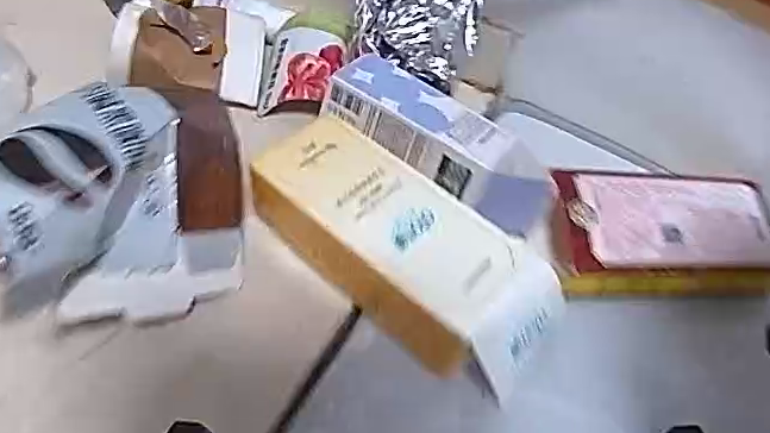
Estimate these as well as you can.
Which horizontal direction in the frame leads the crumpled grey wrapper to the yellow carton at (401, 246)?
Right
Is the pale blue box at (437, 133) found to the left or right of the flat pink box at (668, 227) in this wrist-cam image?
Left
